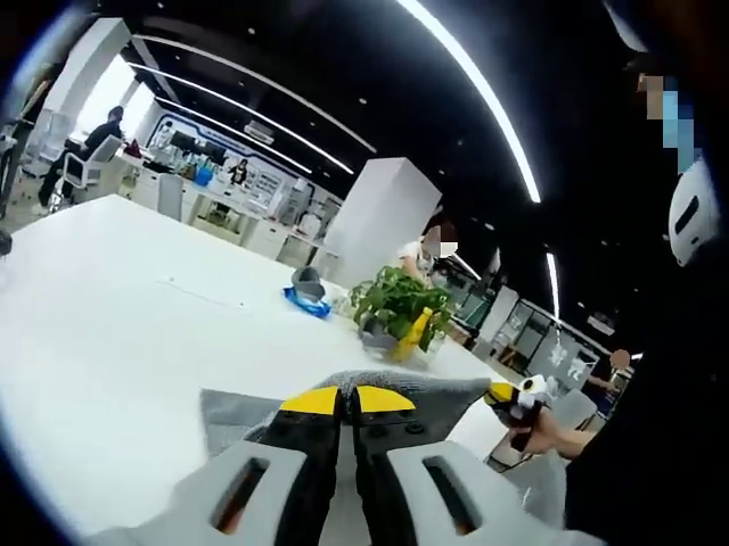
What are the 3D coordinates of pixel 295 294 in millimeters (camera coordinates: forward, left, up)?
(806, 204, -61)

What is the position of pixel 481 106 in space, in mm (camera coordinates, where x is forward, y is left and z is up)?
(1738, -1279, 1728)

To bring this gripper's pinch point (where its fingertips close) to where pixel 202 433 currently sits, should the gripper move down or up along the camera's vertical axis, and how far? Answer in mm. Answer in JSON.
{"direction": "down", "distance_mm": 139}

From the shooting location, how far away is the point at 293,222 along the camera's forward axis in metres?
3.606

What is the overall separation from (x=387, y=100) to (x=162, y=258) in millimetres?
3074

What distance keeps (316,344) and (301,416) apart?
55.5 centimetres

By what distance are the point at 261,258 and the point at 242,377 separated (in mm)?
834

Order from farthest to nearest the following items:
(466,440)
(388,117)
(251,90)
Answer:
(251,90)
(388,117)
(466,440)

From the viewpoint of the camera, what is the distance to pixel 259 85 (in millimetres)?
3007

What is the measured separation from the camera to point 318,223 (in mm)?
3551

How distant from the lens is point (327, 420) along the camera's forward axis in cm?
7.5

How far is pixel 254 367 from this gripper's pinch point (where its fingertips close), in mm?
336

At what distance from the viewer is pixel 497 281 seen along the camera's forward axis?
1940 mm

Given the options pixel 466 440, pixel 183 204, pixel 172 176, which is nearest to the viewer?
pixel 466 440

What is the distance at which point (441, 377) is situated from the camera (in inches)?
32.48

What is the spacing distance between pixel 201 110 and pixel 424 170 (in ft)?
18.033

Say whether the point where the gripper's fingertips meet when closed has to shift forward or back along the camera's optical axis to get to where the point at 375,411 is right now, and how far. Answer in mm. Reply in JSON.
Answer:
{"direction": "back", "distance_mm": 44}

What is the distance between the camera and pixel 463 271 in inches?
192.33

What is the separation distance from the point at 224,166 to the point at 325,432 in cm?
637.9

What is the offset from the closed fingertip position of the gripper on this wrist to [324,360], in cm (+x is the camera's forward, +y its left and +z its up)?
(42.7, 7.3, -15.1)

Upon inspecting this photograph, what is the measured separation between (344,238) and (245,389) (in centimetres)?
354.7

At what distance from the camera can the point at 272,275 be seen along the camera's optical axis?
949 millimetres

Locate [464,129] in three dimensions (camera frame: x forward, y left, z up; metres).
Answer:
(2.228, -1.277, 1.729)

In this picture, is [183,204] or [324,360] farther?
[183,204]

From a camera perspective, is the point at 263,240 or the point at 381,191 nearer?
the point at 263,240

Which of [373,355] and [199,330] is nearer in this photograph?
[199,330]

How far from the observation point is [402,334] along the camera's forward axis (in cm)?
74.9
